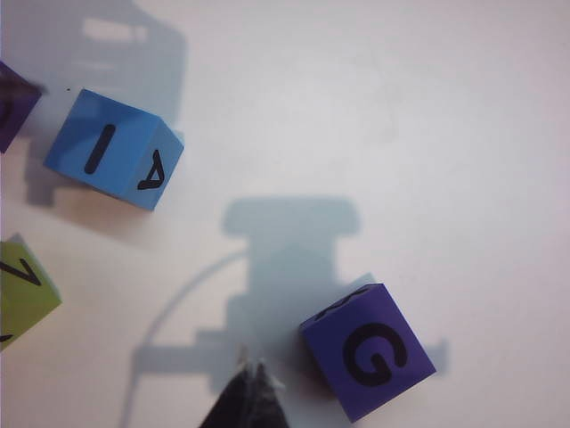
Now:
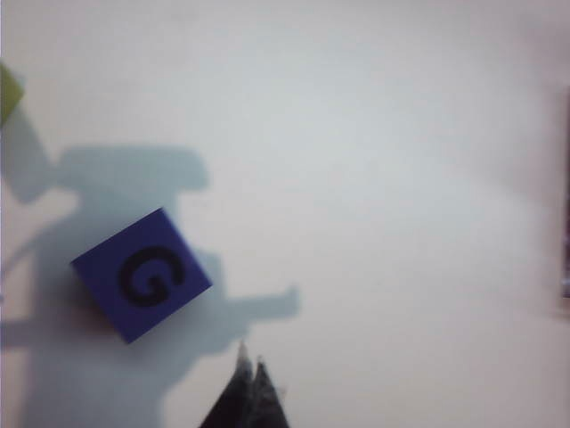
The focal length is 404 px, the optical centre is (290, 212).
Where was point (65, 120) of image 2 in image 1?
[291, 196]
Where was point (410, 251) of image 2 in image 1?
out of view
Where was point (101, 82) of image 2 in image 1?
[322, 161]
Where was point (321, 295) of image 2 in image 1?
[551, 393]
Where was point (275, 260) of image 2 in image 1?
[494, 345]
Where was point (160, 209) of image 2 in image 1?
[381, 285]
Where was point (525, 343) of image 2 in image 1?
out of view
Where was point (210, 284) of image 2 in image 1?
[433, 371]
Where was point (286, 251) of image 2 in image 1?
[507, 336]
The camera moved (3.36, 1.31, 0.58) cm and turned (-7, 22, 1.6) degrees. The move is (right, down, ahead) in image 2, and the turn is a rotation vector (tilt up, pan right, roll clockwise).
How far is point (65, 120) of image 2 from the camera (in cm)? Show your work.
Match in image 1: (291, 196)
Lens distortion: small
Without the rotation = (291, 196) rotated by (7, -22, -1.6) degrees = (125, 145)
Disparity in x = 125 - 65 = 60 px
Pixels from centre = 125 - 290 = -165 px
Depth = (focal length · move right - pixels from centre · move ahead) / disparity = (404 · 3.36 - (-165) · 0.58) / 60 = (1357.44 - (-95.7)) / 60 = 1453.14 / 60 = 24.2 cm
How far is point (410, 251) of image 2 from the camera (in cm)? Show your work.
Match in image 1: out of view, so can't triangulate
Estimated depth ≈ 32.6 cm
